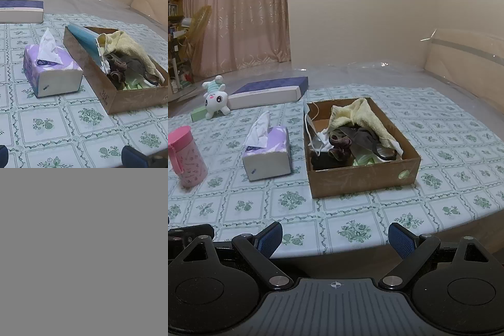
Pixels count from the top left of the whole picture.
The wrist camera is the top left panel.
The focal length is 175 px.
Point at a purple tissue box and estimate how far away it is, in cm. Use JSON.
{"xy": [51, 71], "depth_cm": 33.0}
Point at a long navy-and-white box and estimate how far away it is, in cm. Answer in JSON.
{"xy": [8, 11], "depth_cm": 63.3}
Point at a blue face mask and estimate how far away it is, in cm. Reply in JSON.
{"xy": [84, 38], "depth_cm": 43.4}
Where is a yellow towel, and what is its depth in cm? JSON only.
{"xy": [128, 43], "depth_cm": 46.0}
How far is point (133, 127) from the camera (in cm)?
34.7
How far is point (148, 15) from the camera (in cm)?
141.1
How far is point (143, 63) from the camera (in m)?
0.43
